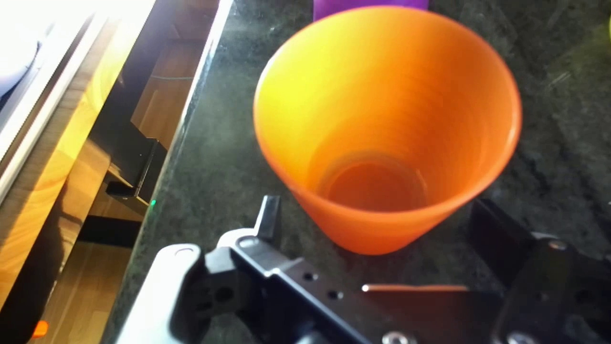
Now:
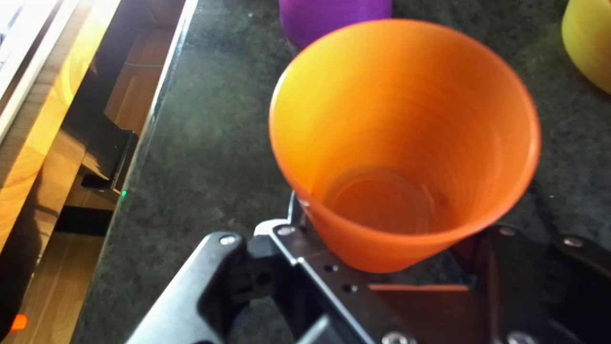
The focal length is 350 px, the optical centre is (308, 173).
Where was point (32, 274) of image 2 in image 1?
[55, 281]
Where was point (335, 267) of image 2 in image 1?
on the gripper
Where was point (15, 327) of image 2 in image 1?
[37, 334]
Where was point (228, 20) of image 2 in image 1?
[262, 23]
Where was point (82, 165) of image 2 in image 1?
[107, 172]
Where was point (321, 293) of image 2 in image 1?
on the gripper
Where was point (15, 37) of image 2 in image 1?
[50, 46]
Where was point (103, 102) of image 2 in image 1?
[131, 110]
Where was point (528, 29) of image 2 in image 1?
[573, 30]
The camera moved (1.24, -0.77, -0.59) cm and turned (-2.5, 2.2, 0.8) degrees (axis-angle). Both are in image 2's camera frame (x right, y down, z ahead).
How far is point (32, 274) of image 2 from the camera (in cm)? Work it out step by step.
Match in image 1: (55, 281)
Lens distortion: small
Without the rotation = (55, 281) rotated by (2.5, -2.2, -0.8) degrees = (39, 271)
Parallax in x = 39 − 32 = 7 px, too small to triangulate
Depth ≈ 39.3 cm
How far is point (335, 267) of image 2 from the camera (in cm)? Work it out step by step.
Match in image 1: it moves with the camera, so can't triangulate
Depth ≈ 9.6 cm
